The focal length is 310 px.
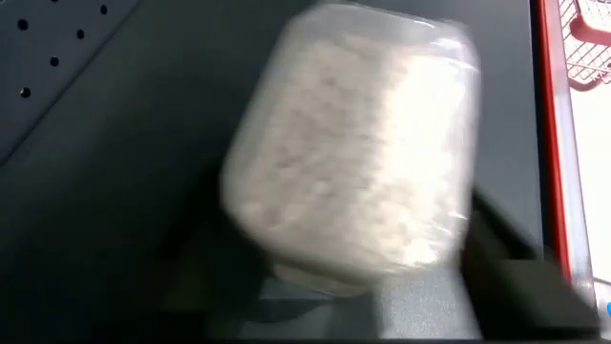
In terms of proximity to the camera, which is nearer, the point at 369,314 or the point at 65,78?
the point at 369,314

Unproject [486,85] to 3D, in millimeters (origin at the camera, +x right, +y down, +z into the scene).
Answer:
(117, -58, 198)

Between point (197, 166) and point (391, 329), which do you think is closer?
point (391, 329)

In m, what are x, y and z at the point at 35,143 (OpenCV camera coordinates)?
(-0.151, -0.019, 0.180)

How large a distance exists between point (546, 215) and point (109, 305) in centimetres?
23.6

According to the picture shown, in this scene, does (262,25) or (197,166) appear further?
(262,25)

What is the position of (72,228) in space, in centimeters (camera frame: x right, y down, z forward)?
(-11.8, 2.6, 16.2)

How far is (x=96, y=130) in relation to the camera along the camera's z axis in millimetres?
185

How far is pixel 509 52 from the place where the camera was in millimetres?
211

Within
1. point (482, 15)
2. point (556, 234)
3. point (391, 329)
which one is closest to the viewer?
point (391, 329)

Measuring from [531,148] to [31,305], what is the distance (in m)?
0.27

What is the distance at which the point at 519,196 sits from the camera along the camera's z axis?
0.16m

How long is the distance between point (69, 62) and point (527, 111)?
0.28 metres

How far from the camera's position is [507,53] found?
211 mm

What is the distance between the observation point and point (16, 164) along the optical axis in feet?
0.57

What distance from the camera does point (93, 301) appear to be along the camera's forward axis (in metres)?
0.15

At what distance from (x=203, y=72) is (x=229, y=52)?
0.02m

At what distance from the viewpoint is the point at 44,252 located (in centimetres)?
15.6

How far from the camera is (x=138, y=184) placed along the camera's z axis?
17.4cm

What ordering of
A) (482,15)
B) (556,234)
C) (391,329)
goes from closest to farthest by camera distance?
1. (391,329)
2. (556,234)
3. (482,15)

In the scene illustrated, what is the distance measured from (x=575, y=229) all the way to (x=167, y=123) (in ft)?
0.79

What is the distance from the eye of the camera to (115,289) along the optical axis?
0.15 meters

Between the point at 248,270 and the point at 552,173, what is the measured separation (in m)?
0.19
